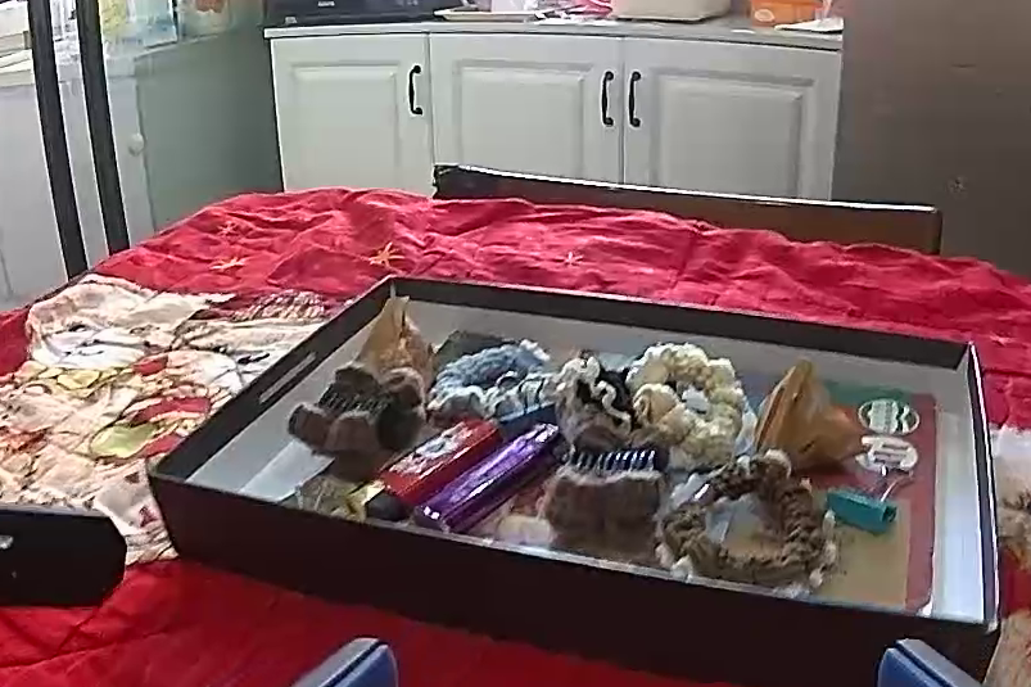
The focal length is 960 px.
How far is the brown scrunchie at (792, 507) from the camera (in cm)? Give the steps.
Real size ≈ 6.7 cm
Edges: (660, 523), (831, 516)
Size in the image = √((831 - 660)² + (523 - 516)²) = 171 px
Depth = focal length × real size / size in the image = 960 × 6.7 / 171 = 37.6 cm
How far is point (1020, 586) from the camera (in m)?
0.356
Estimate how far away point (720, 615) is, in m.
0.299
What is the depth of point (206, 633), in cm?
32.7
